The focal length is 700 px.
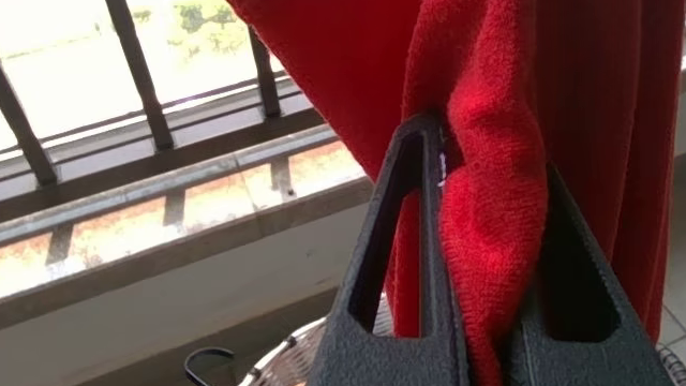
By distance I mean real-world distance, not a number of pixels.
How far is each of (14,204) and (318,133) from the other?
1.136ft

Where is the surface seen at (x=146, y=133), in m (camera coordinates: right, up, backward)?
(-0.224, 0.069, -0.818)

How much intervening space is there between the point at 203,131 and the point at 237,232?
0.12 meters

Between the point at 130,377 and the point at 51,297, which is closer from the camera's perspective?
the point at 51,297

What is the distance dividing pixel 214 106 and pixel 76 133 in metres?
0.16

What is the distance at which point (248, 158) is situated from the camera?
0.85 meters

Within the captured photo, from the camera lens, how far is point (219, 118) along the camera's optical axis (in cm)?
83.7

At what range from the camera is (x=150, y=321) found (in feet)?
2.87

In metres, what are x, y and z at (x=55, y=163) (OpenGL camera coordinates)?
(-0.318, 0.034, -0.800)

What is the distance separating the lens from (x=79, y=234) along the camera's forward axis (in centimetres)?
80.7

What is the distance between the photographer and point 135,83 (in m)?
0.74

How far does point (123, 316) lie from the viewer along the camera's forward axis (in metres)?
0.85

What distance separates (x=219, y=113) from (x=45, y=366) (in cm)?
36.2

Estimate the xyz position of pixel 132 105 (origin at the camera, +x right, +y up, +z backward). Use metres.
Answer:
(-0.237, 0.100, -0.807)

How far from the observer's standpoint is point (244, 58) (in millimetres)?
819

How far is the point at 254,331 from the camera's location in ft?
3.19

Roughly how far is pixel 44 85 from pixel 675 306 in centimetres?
87.6

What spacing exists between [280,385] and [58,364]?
1.216 feet

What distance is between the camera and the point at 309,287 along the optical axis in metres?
0.95
